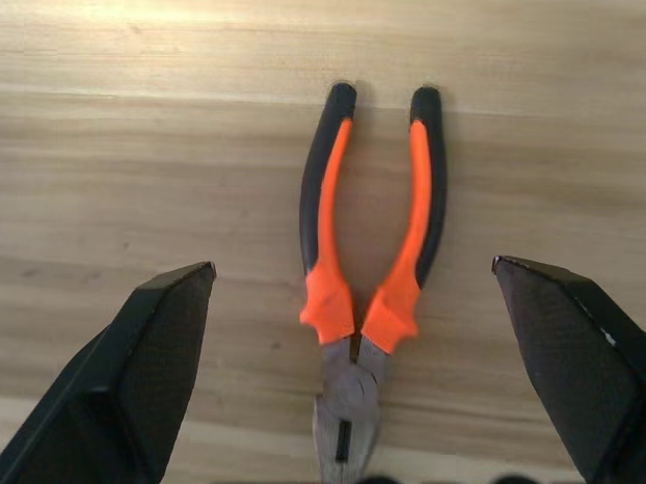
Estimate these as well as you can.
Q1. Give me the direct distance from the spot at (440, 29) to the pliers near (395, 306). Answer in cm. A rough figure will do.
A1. Around 12 cm, point to point.

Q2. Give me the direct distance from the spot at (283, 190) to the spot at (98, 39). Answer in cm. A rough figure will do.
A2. Around 11 cm, point to point.

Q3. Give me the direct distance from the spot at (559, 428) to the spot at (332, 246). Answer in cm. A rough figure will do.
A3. Around 9 cm, point to point.

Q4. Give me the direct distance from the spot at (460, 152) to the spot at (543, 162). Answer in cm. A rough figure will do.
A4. Around 3 cm, point to point.

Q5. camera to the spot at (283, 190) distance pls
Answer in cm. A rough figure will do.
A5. Approximately 17 cm.

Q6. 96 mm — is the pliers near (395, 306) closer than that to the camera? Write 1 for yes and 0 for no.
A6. 0

